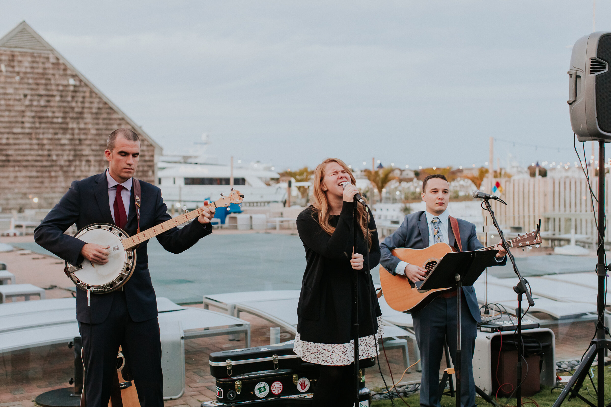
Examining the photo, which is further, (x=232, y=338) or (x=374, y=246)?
(x=232, y=338)

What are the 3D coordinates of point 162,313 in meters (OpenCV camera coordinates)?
(-1.33, 1.03, 5.11)

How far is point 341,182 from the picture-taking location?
300 centimetres

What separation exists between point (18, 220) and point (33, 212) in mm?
943

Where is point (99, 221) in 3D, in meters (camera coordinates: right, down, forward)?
(-1.07, 0.09, 2.84)

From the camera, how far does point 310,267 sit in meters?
3.05

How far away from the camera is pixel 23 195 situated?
66.1ft

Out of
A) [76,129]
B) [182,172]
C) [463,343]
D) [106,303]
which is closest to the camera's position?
[106,303]

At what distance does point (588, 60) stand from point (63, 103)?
2038 cm

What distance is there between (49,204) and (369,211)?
67.8 ft

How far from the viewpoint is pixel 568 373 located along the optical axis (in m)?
4.93

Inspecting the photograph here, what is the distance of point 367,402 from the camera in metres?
3.70

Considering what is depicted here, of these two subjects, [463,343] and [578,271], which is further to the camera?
[578,271]

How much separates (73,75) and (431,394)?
20.3m

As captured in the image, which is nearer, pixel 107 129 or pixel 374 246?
pixel 374 246

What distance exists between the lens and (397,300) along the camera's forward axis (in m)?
3.82

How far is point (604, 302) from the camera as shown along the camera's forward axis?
3455mm

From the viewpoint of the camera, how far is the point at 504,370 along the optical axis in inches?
170

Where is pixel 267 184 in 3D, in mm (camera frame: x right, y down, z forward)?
(-3892, -1979, 56406)

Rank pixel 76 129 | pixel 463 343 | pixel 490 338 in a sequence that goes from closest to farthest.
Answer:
pixel 463 343 < pixel 490 338 < pixel 76 129

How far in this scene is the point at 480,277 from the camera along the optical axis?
6.55 meters

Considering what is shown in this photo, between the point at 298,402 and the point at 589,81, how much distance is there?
2758mm

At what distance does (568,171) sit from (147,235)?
3397cm
